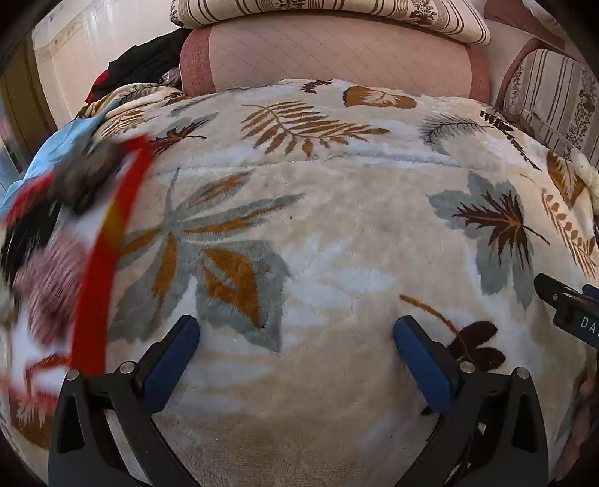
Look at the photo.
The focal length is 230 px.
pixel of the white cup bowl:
not in the image
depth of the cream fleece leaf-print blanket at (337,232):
0.14 m
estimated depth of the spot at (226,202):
0.16 m
